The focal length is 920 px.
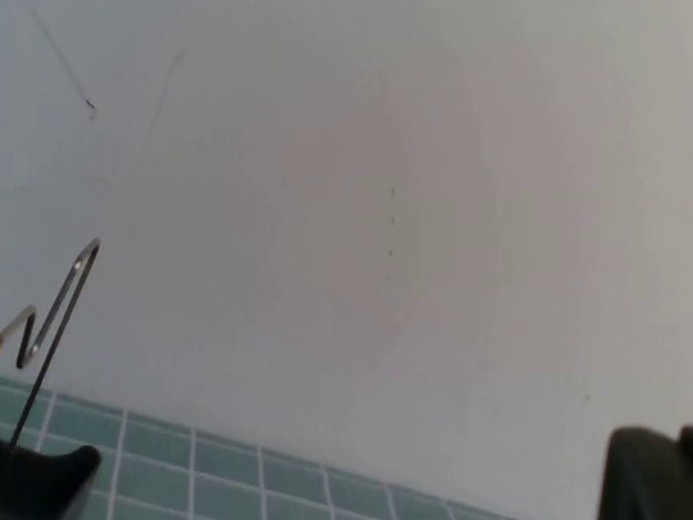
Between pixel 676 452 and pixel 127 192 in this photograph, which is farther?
pixel 127 192

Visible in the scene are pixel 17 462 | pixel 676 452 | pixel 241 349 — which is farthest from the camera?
pixel 241 349

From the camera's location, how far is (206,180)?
1.915ft

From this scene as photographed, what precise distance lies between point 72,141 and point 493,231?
0.280 m

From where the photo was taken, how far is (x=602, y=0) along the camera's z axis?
0.580m

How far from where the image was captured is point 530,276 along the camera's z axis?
0.642 metres

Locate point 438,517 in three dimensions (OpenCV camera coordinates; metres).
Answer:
(0.065, 0.184, 0.670)

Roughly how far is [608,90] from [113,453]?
1.279ft

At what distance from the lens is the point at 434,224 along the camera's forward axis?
0.617 m

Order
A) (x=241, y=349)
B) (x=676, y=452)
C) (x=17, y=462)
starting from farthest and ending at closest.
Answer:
1. (x=241, y=349)
2. (x=17, y=462)
3. (x=676, y=452)

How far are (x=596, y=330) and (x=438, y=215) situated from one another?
0.485ft

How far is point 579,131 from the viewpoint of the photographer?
1.999 ft

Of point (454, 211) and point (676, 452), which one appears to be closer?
point (676, 452)

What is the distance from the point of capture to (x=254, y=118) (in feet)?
1.882

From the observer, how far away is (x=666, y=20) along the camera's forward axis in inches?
23.26

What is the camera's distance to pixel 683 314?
26.43 inches

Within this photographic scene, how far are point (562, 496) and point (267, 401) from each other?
0.785 ft

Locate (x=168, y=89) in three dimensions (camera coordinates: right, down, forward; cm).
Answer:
(-10.8, -10.4, 56.0)

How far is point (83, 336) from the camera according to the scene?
1.996 ft

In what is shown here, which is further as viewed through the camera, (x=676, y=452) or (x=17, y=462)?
(x=17, y=462)

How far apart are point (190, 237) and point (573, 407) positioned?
30.6 cm

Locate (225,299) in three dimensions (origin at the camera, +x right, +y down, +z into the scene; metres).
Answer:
(-0.081, 0.027, 0.615)

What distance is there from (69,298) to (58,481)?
128 millimetres
